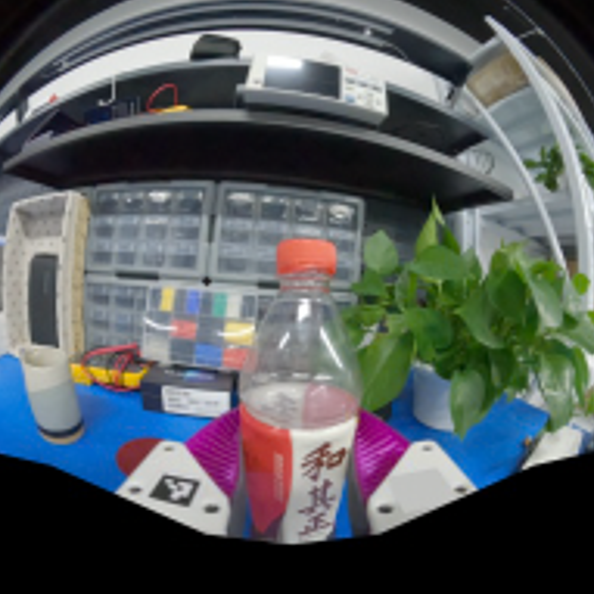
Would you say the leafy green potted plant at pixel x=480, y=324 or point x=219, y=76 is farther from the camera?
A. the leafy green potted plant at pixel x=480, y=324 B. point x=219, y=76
B
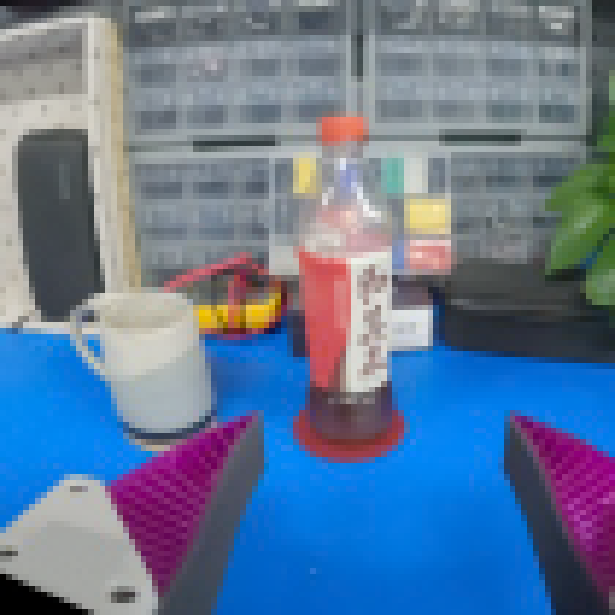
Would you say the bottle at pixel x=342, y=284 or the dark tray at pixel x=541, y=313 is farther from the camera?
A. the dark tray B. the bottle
A
